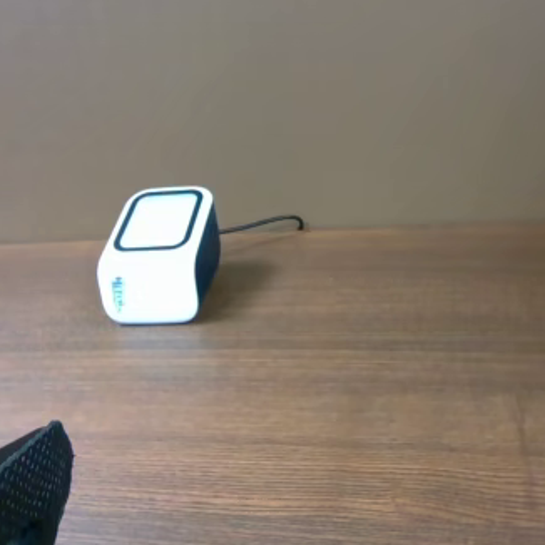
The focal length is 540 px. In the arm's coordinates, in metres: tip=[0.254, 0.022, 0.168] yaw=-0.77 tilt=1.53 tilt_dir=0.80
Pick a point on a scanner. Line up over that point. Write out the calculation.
Scanner: at (162, 258)
Spot straight below the gripper: below the picture
Error right in the picture ≈ -0.159 m
Error up in the picture ≈ 0.348 m
Picture right, in the arm's axes = (cos(yaw), sin(yaw)) = (cos(-0.77), sin(-0.77)) = (0.718, -0.696)
Picture up, in the arm's axes = (-sin(yaw), cos(yaw)) = (0.696, 0.718)
Move = error right × picture right + error up × picture up = -0.159 × (0.718, -0.696) + 0.348 × (0.696, 0.718) = (0.128, 0.361) m
Target = tip + move = (0.254, 0.022) + (0.128, 0.361) = (0.382, 0.383) m
Length of the move = √(0.128² + 0.361²) = 0.383 m
Lined up already (within 0.02 m)? 0.383 ≥ 0.02, so no
